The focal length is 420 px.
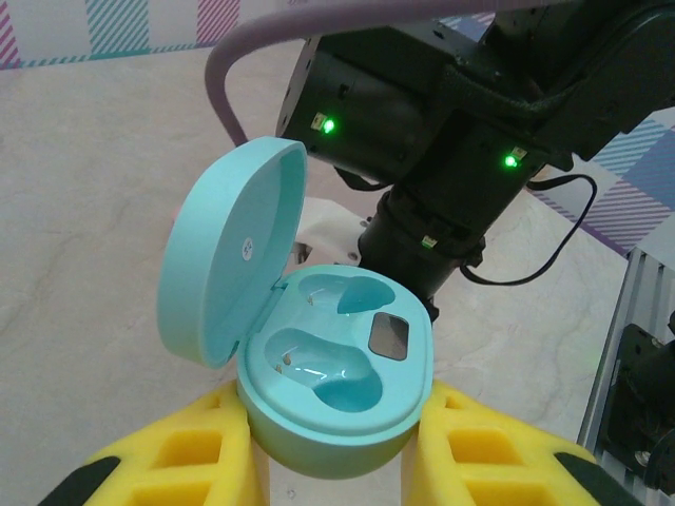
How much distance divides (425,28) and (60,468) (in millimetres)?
306

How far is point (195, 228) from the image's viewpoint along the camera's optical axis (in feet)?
0.214

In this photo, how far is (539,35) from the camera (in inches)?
6.14

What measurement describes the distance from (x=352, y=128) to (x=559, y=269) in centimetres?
48.4

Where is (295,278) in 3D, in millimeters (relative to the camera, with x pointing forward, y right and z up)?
(106, -9, -6)

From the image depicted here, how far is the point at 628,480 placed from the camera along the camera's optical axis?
36.1 centimetres

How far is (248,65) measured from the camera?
665 millimetres

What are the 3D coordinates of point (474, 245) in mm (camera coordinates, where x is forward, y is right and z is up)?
(222, 77, 5)

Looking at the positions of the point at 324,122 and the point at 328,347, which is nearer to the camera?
the point at 328,347

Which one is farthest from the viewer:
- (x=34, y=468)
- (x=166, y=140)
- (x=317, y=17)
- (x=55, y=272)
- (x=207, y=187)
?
(x=166, y=140)

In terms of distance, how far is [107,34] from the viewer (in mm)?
563

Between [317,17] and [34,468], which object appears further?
[34,468]

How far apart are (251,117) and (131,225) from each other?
0.837 feet

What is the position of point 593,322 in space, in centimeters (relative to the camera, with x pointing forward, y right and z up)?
(49.5, 31.6, -8.2)

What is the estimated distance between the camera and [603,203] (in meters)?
0.662

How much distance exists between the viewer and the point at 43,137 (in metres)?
0.419

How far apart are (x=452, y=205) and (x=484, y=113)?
0.047 m

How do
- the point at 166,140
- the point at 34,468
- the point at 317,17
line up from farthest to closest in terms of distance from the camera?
the point at 166,140 → the point at 34,468 → the point at 317,17

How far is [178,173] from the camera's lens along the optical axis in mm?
445

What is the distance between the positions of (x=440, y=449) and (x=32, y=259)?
36.7 centimetres

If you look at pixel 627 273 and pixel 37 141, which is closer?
pixel 37 141

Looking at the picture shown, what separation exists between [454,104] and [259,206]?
0.111m

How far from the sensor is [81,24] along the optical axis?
1.743 feet
